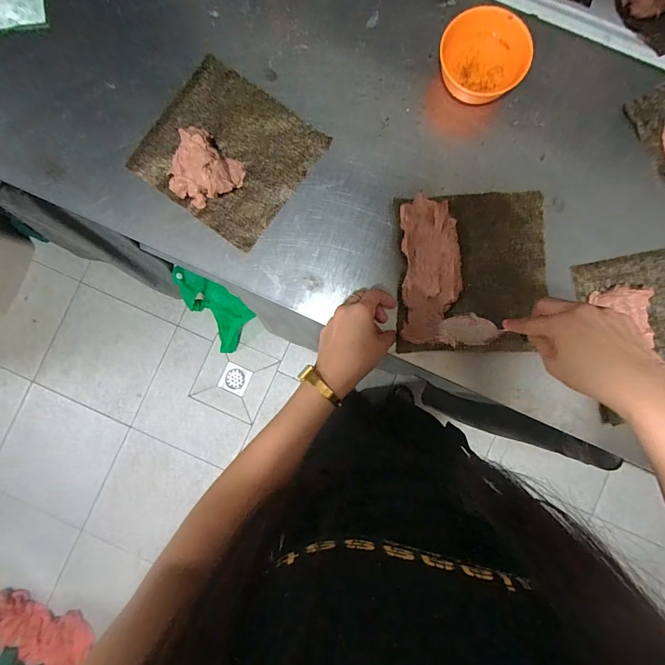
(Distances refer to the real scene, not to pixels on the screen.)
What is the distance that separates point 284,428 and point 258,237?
25.0 centimetres

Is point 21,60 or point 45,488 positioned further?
point 45,488

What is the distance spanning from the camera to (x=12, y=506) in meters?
1.287

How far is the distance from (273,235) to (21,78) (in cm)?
39.2

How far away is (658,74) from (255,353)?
1149mm

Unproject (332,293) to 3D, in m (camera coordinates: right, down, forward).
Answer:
(0.000, -0.051, 0.455)

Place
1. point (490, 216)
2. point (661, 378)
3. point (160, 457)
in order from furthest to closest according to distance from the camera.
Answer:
point (160, 457)
point (490, 216)
point (661, 378)

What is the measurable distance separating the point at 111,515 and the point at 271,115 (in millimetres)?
1419

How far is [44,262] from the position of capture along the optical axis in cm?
125.9

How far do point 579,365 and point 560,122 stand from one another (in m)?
0.350

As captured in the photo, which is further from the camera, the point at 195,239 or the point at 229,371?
the point at 229,371

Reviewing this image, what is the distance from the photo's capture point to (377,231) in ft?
1.491

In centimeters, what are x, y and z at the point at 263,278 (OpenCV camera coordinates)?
(-8.8, -7.0, 45.3)

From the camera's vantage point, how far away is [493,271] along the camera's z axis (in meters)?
0.442

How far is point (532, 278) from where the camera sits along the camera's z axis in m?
0.439

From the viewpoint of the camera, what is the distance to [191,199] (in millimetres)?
454

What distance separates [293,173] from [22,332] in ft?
4.392

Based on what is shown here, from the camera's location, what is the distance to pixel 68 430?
1.297 meters

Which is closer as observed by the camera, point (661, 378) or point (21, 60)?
point (661, 378)

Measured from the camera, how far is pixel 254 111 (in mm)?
461

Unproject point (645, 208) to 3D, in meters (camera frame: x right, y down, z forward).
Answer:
(0.400, -0.159, 0.454)

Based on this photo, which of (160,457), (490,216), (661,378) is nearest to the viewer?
(661,378)

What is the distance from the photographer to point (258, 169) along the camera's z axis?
0.457m
